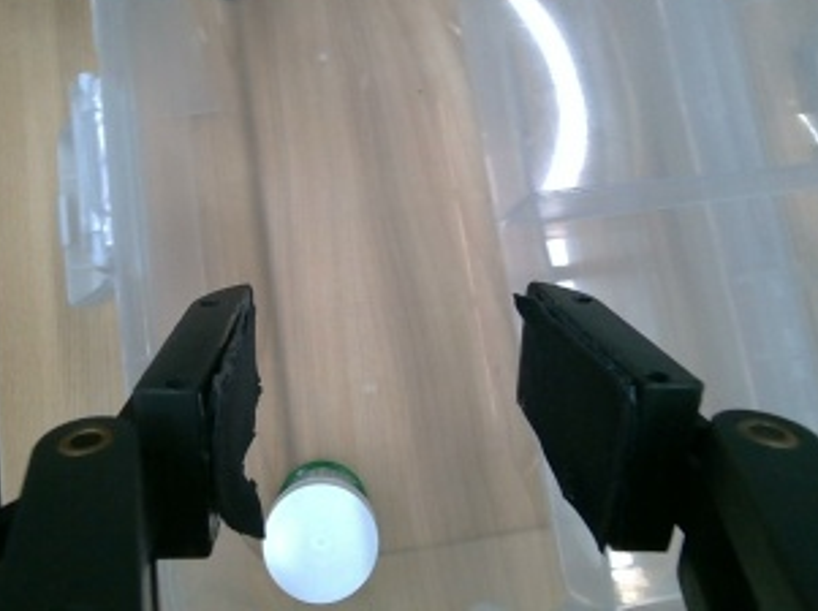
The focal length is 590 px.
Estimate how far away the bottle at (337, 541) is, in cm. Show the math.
Actual size ≈ 4.0 cm
Edge pixels: (270, 508), (375, 560)
Size in pixels = √((375 - 270)² + (560 - 508)²) = 117 px
Distance = focal length × actual size / size in pixels = 590 × 4.0 / 117 = 20.2 cm
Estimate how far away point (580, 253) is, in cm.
27.8
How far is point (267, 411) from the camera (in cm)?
26.5
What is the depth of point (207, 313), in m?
0.092
